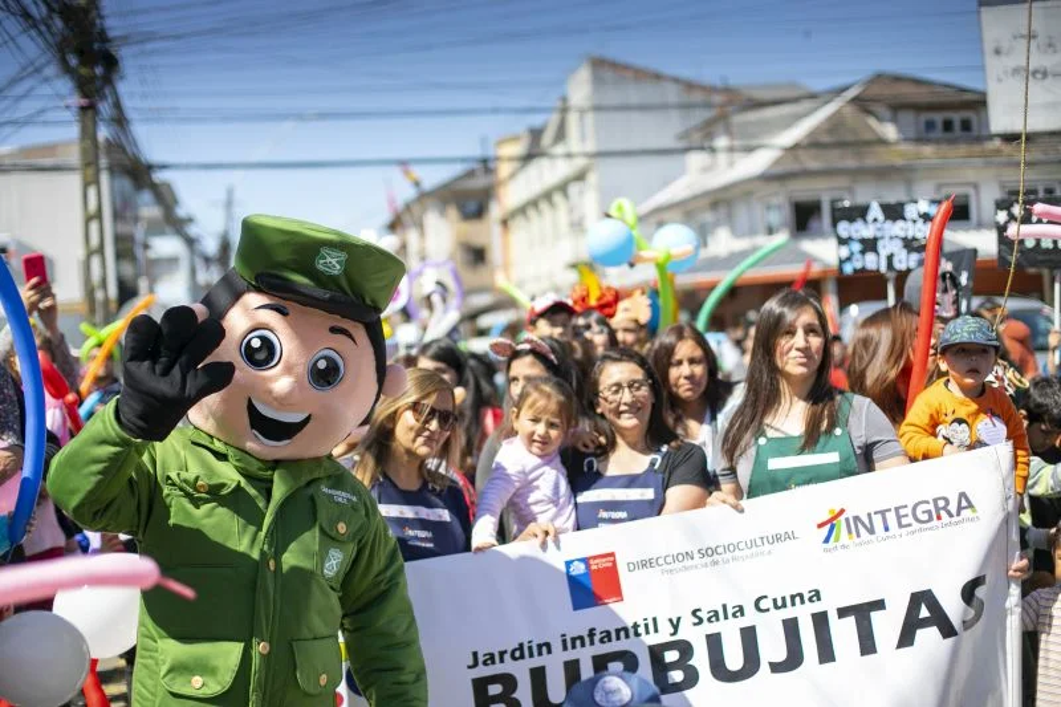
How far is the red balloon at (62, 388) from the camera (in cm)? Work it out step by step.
Edge pixels: (38, 351), (82, 426)
Physical span ~ 40.4 cm
Span in the image = sqrt((82 - 38)**2 + (426 - 351)**2) = 87 px
Focal length ~ 1120 px
Distance from the camera = focal length * physical span / span in the image = 1120 * 40.4 / 87 = 520.1 cm
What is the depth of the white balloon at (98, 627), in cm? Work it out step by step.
Edge pixels: (52, 609), (139, 609)
Physical span ~ 29.1 cm
Span in the image = 139 - 52 = 87 px
Distance from the camera = focal length * physical span / span in the image = 1120 * 29.1 / 87 = 374.6 cm
